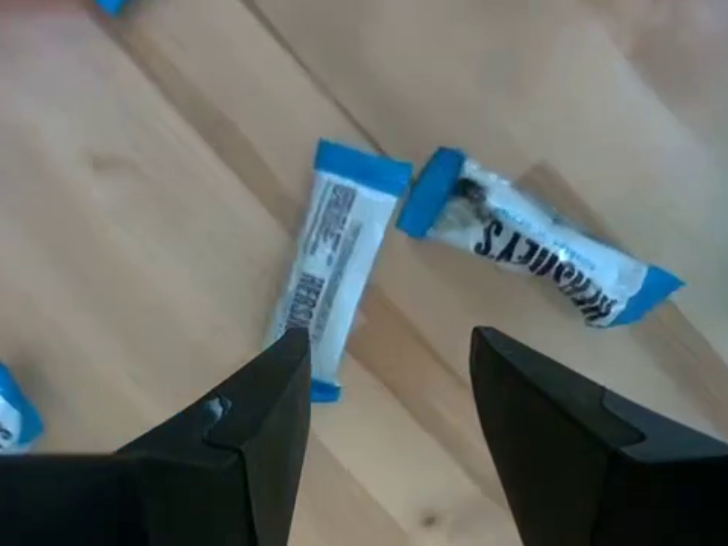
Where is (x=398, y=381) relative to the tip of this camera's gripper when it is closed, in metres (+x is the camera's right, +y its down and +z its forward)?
(0.003, 0.022, 0.074)

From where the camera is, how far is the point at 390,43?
17.6 centimetres

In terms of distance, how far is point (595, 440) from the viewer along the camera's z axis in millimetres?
64

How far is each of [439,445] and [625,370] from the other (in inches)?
2.93

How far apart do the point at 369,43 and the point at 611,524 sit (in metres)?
0.16

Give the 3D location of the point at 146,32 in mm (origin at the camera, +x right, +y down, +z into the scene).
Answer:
(-79, -87, 176)

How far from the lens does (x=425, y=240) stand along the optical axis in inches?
7.09

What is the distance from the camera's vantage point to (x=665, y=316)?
182mm

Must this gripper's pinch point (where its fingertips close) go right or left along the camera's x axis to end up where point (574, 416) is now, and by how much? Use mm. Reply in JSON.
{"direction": "right", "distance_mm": 20}

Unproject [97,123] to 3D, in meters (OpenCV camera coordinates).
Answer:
(-0.097, -0.055, 0.178)

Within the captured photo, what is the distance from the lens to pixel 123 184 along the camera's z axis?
0.18 meters

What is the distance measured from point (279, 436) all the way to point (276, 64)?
0.14 meters

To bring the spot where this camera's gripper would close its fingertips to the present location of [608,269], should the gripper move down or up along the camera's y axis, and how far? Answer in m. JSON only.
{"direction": "up", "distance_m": 0.019}

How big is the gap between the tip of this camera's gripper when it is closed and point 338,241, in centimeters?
6.8

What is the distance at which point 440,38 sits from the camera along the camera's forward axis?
17.6 cm

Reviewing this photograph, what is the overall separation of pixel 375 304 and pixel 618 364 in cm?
9.3

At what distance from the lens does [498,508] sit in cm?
18.7

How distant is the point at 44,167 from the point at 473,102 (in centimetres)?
15.9

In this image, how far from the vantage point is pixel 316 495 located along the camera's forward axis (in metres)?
0.19

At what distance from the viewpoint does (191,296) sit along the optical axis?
0.596ft

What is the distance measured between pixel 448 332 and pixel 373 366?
3.0 cm

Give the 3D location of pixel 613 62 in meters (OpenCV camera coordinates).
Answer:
(0.089, -0.075, 0.176)
